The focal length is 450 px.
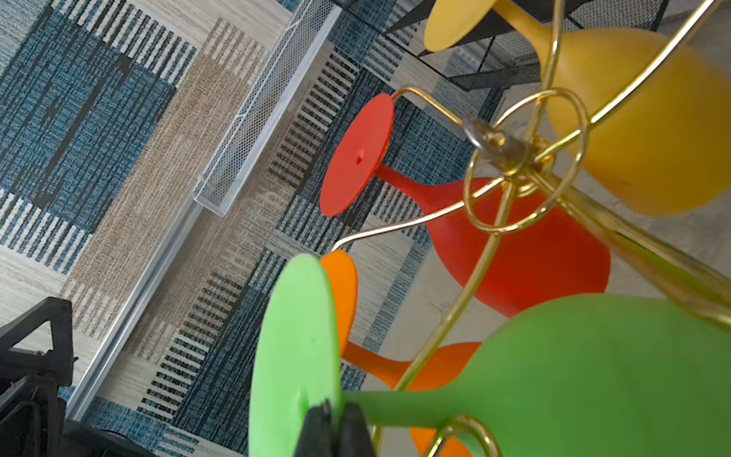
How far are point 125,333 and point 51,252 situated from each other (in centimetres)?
16.4

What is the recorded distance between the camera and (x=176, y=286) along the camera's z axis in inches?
29.82

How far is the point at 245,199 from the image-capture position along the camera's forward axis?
776mm

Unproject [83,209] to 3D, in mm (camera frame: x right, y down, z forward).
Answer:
(-445, -29, 685)

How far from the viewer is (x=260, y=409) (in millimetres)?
143

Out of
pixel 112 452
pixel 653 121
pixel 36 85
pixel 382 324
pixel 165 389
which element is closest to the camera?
pixel 653 121

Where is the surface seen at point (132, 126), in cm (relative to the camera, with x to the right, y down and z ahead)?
(-37.5, -15.4, 69.1)

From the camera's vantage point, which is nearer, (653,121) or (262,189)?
(653,121)

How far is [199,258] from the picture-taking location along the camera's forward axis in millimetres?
764

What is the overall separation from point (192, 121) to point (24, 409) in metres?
0.556

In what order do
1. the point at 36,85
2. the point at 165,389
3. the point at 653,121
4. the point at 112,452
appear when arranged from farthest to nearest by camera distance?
the point at 165,389
the point at 36,85
the point at 112,452
the point at 653,121

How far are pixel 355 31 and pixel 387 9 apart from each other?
76mm

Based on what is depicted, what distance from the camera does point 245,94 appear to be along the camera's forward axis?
0.748 metres

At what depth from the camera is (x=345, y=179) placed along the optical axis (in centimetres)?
27.2

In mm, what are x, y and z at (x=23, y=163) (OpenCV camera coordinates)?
(-517, -93, 644)

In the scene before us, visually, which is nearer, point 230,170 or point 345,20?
point 230,170

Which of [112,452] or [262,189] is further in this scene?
[262,189]

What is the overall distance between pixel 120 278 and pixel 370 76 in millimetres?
537

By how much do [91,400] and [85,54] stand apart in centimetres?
50.7

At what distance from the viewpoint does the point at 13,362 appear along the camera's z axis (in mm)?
281

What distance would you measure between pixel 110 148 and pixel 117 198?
0.247 feet

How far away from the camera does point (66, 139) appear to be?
25.95 inches

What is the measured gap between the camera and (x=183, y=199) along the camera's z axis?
73.9 cm
